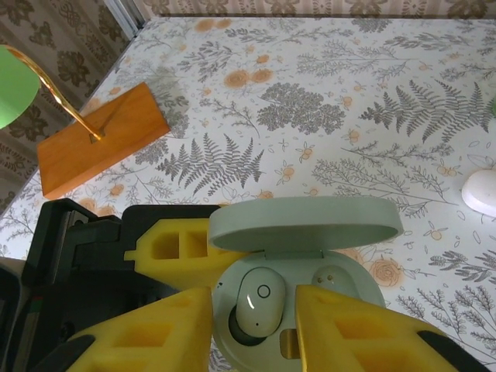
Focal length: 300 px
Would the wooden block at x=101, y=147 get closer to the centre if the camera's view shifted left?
yes
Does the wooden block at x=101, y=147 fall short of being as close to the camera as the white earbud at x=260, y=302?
yes
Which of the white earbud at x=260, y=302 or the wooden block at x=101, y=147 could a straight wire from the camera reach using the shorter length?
the white earbud
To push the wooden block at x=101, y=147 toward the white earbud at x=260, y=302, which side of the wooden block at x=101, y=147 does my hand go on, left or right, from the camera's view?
left
